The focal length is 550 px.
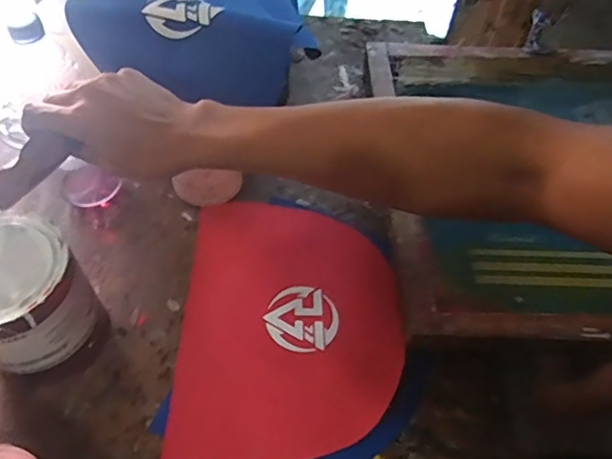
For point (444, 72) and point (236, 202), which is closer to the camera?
point (236, 202)

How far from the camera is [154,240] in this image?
639 millimetres

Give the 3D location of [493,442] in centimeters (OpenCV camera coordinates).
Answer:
(17.6, 20.1, 52.3)

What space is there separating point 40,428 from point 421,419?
364 mm

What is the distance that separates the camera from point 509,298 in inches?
23.38

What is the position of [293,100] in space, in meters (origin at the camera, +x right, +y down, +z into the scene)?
(-0.018, -0.176, 0.752)

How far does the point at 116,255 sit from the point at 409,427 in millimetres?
364

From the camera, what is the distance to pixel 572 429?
53.0cm

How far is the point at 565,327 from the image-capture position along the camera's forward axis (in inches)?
21.09

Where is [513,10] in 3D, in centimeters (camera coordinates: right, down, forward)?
(34.4, -36.5, 92.8)

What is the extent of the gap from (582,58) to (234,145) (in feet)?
1.989

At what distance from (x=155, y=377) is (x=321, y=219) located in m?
0.251

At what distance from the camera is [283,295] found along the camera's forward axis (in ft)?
1.931

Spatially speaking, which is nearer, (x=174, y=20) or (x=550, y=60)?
(x=174, y=20)

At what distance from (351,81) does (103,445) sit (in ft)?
1.848

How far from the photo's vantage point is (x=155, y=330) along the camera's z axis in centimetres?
56.2

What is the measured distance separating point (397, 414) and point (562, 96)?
54.4 centimetres

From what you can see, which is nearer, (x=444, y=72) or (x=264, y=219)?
(x=264, y=219)

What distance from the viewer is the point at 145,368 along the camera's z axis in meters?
0.546

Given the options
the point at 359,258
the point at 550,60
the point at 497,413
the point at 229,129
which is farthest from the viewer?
the point at 550,60

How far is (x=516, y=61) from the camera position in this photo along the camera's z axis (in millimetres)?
793

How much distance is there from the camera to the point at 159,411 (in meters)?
0.503

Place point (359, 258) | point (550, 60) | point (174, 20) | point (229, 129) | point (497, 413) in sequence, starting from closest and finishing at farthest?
point (229, 129), point (174, 20), point (497, 413), point (359, 258), point (550, 60)
